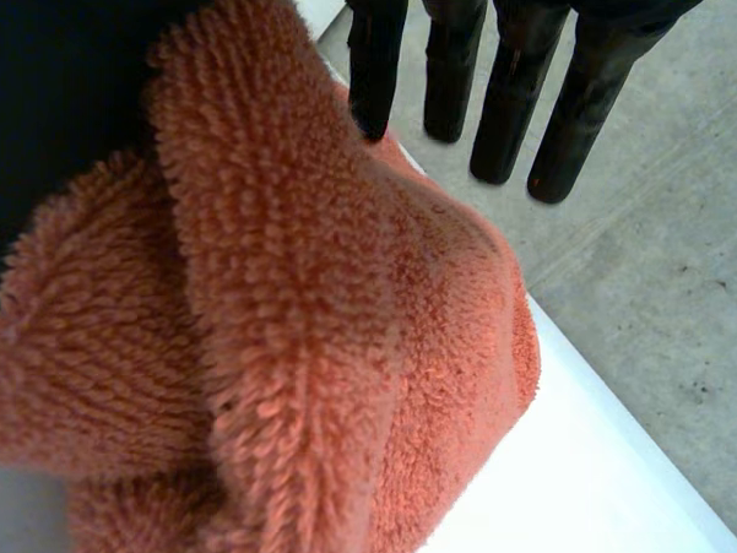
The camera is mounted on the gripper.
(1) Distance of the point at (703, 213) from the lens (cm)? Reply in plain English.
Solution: 54.4 cm from the camera.
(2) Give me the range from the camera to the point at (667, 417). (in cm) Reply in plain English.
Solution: It's 54.6 cm away.
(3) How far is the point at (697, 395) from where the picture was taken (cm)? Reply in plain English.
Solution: It's about 53.4 cm away.
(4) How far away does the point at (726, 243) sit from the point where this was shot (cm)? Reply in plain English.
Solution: Around 53.1 cm.
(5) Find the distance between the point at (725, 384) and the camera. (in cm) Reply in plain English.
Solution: Estimated at 52.1 cm.
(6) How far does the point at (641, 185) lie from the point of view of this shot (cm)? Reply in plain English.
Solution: About 57.9 cm.
